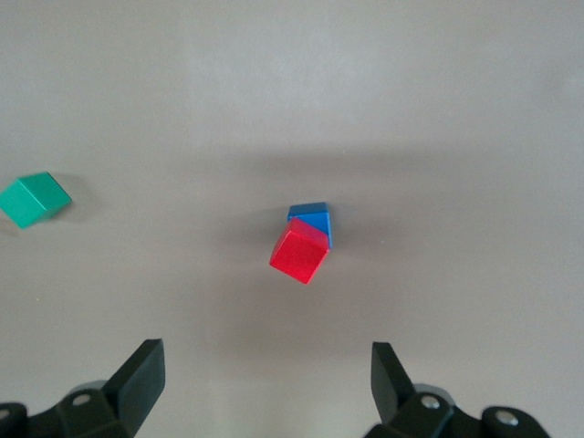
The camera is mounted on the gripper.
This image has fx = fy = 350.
Question: Estimate the extra distance from the camera to the surface at (x=395, y=317) compared with the surface at (x=241, y=92). Round it. Say it as you would aloud.
Answer: Eight centimetres

Question: Length of the straight line joining the surface at (x=510, y=36) and the surface at (x=395, y=317)? Round it. Say it as you would aloud.
Answer: Thirty-eight centimetres

Question: Which is the far one, the surface at (x=564, y=197) or the surface at (x=26, y=356)?
Answer: The surface at (x=26, y=356)

Question: Is distance camera to the surface at (x=510, y=36) smaller than 90 centimetres?
Answer: Yes

Question: the depth at the surface at (x=276, y=341)? Round it. Say it as you would aloud.
Answer: Fifty-three centimetres

Question: Measure how far the surface at (x=26, y=356) and the surface at (x=564, y=197) are from each other. Round it. Say it as you would aloud.
Answer: Eighty-three centimetres

Question: At what distance from the camera does the surface at (x=244, y=329) appear? Round it. Say it as you would aloud.
Answer: Fifty-three centimetres

